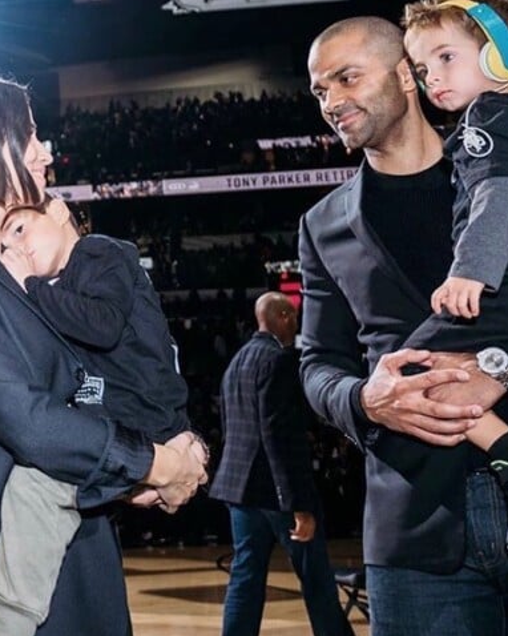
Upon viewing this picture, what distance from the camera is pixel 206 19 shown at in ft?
67.7

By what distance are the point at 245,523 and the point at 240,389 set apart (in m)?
0.62

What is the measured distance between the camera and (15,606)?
1548mm

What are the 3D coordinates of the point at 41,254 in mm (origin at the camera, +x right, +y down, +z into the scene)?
(-524, -156, 2490)

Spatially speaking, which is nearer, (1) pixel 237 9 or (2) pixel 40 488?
(2) pixel 40 488

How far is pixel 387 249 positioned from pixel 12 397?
0.81 meters

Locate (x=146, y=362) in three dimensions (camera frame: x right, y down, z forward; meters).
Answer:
(-0.25, 0.10, 2.33)

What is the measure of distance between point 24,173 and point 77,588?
28.3 inches

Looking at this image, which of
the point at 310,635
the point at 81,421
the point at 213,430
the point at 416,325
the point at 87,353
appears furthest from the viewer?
the point at 213,430

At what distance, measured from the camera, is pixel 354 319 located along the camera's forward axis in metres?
2.13

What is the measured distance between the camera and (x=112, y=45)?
21834 mm

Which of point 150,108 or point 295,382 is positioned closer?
point 295,382

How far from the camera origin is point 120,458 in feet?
5.34

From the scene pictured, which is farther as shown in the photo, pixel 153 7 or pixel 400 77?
pixel 153 7

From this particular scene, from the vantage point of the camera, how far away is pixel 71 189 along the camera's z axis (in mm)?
18773

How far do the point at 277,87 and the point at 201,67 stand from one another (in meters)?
1.90

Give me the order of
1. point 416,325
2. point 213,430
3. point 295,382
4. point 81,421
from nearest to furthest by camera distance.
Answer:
point 81,421 → point 416,325 → point 295,382 → point 213,430

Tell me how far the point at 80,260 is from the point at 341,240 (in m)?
0.70

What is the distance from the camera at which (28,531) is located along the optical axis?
5.17ft

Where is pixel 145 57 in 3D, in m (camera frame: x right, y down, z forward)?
(-2.42, -5.81, 22.39)

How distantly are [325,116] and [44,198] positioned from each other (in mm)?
621

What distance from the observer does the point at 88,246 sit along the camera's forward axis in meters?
2.48

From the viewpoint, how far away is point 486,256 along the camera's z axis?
1.74 meters
